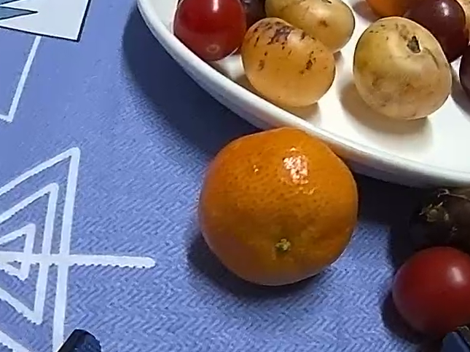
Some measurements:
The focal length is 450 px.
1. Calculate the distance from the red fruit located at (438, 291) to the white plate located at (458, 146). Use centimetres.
Approx. 9.6cm.
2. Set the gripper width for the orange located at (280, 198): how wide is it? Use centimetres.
Approx. 4.6cm.
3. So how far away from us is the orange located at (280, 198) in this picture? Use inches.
Approx. 4.7in.
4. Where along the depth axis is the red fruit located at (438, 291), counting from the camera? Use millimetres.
Approx. 130mm.
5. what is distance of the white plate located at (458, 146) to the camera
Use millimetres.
Approx. 199mm.
